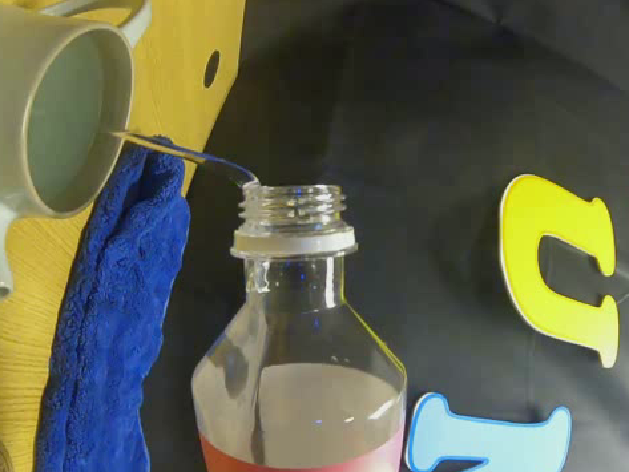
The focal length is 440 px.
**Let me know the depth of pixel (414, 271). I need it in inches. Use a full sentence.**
From the lens, pixel (414, 271) is about 22.4 in away.

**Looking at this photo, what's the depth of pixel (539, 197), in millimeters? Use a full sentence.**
The estimated depth of pixel (539, 197) from the camera is 659 mm.

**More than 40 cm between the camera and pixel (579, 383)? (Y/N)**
Y

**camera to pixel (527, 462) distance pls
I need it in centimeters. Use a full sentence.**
In this image, the depth of pixel (527, 462) is roughly 48.8 cm.

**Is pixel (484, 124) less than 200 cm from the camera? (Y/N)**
Y

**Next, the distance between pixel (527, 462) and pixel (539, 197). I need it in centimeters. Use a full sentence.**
As the crow flies, pixel (527, 462) to pixel (539, 197) is 48.7 cm.

